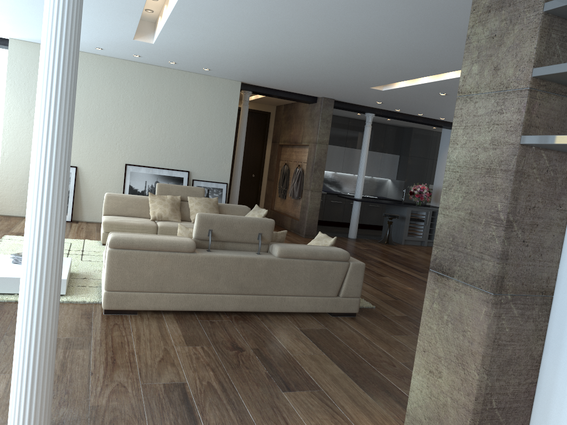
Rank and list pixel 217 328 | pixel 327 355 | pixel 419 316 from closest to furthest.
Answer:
pixel 327 355, pixel 217 328, pixel 419 316

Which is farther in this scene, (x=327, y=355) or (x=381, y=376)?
(x=327, y=355)

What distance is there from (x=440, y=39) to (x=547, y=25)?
2.98 meters

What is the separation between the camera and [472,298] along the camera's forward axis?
2.54m

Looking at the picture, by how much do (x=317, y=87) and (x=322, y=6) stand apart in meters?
4.58

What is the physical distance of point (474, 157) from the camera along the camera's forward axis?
261 cm

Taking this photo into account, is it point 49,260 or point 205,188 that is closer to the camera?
point 49,260

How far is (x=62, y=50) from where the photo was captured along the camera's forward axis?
2197 millimetres

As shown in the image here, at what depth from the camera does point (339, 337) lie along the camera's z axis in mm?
4488

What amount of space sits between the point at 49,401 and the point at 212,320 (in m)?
2.16

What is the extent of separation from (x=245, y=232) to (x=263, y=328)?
0.95 metres

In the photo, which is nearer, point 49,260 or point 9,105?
point 49,260

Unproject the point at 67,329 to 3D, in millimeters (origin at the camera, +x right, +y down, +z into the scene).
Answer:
(-1697, 922, 3864)

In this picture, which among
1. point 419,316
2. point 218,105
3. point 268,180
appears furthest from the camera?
point 268,180

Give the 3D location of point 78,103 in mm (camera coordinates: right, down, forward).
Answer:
(-3620, -1930, 8664)

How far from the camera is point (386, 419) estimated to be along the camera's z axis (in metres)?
3.09

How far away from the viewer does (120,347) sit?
3649 mm

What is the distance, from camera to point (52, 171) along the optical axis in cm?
225

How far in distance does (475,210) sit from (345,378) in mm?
1708

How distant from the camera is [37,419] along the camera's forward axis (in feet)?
7.78

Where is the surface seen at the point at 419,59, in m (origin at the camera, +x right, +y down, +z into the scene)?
(1.68, -1.89, 6.07)

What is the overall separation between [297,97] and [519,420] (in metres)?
8.59

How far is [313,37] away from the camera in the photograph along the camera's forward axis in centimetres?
568
